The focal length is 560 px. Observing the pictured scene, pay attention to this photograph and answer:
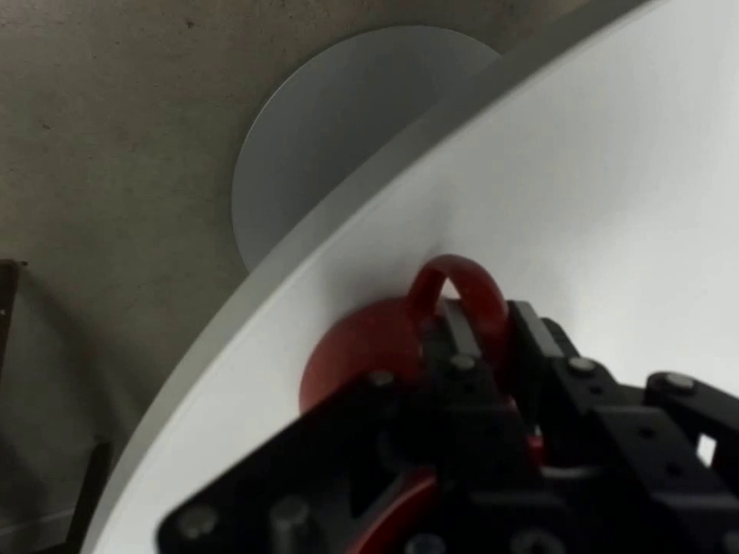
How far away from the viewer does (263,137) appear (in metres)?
0.89

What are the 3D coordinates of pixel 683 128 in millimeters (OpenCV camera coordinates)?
(116, -55, 208)

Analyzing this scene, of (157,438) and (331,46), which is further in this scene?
(331,46)

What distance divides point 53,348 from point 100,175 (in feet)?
1.13

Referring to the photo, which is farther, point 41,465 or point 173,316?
point 41,465

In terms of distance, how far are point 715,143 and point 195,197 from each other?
32.97 inches

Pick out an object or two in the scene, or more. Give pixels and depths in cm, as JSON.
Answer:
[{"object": "table", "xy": [659, 191], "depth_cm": 22.0}]

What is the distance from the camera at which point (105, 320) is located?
100.9 centimetres

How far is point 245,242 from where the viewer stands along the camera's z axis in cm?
97.0

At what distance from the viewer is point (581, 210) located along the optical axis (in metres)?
0.21

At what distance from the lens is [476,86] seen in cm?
18.8

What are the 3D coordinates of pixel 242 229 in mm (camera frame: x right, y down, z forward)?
(-214, -80, 961)

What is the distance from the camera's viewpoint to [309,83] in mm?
870

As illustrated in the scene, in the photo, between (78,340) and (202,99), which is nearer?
(202,99)

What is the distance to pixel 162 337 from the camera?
3.473 ft

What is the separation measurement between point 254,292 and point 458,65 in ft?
2.63

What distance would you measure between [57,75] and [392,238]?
2.606 ft

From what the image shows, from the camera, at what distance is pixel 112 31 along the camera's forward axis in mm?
789
